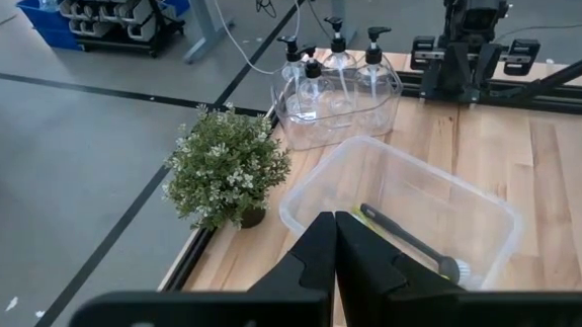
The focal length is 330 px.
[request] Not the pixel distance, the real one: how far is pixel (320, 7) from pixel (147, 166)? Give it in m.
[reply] 2.22
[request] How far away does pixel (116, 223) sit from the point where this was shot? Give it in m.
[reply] 1.77
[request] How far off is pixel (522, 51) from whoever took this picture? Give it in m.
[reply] 0.49
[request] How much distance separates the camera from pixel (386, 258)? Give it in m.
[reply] 0.07
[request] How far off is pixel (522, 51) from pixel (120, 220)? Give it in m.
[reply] 1.87
